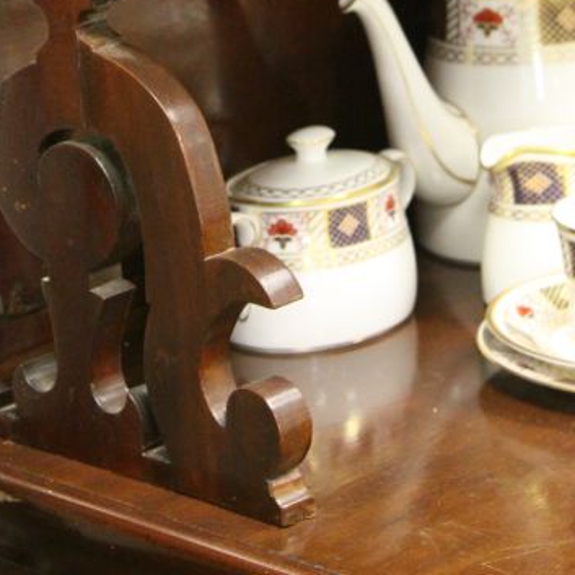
Please report the distance between the lens and the porcelain sugar bowl near (x=328, y=243). Measure in metres.
1.85

I want to know how far the point at (x=505, y=33) is from the camera. Measure in metres.
1.96

How far does the teapot spout near (x=416, y=106) sit from the point at (x=341, y=83)? Measure in metres.
0.13

How distant is the point at (x=567, y=191) from the porcelain sugar bowl near (x=328, y=243)? Measure in metres.
0.15

Tell me the distance from the camera to the teapot spout near (x=416, y=106). Measure in metres.
1.94

